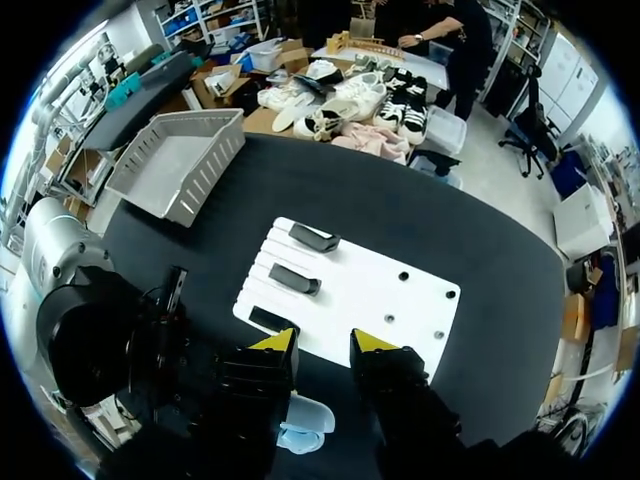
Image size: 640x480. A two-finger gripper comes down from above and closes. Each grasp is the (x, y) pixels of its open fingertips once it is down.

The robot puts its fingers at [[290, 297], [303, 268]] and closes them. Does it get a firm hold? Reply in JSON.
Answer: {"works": true}

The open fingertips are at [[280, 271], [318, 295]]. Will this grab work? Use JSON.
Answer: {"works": false, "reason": "finger_hits_object"}

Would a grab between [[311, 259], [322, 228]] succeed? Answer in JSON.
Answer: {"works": true}

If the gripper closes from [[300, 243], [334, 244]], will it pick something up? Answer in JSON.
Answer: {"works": false, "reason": "too_narrow"}

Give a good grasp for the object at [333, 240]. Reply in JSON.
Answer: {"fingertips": [[307, 256], [320, 229]]}

